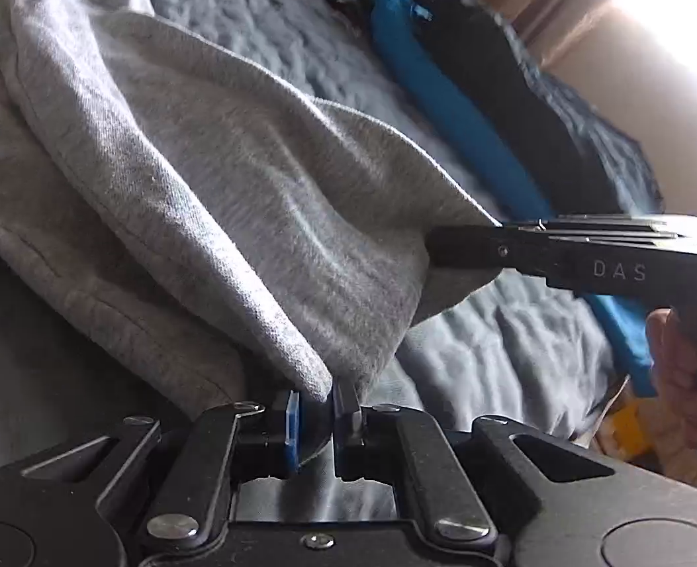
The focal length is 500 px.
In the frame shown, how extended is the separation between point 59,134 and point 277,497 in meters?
0.146

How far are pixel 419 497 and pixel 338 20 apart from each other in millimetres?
621

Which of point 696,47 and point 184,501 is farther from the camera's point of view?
point 696,47

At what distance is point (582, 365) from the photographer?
36.2 centimetres

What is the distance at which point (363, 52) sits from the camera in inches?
21.15

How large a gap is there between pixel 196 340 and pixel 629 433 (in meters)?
1.427

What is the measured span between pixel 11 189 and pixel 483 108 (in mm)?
493

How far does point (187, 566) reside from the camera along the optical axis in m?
0.054

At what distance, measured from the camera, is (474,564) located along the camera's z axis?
0.056 metres

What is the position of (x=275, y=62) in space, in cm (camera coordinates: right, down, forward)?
(-6.1, -18.8, 39.0)

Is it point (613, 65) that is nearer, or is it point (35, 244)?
point (35, 244)

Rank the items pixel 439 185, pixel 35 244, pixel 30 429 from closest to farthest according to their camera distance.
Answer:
1. pixel 30 429
2. pixel 35 244
3. pixel 439 185

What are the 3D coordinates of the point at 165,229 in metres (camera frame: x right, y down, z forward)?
(-0.053, -0.015, 0.136)

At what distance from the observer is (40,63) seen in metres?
0.155

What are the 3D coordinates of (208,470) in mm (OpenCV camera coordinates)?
(-22, 31, 75)

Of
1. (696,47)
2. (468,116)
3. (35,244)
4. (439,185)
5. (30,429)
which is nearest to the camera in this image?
(30,429)

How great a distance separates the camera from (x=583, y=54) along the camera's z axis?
4.133 feet

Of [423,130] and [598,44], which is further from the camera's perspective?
[598,44]

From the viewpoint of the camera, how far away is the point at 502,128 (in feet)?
1.674

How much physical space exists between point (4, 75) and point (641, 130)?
1.493m

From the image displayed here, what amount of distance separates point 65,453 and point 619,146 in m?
0.694

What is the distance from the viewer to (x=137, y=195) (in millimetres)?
138

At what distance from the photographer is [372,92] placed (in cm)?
46.6
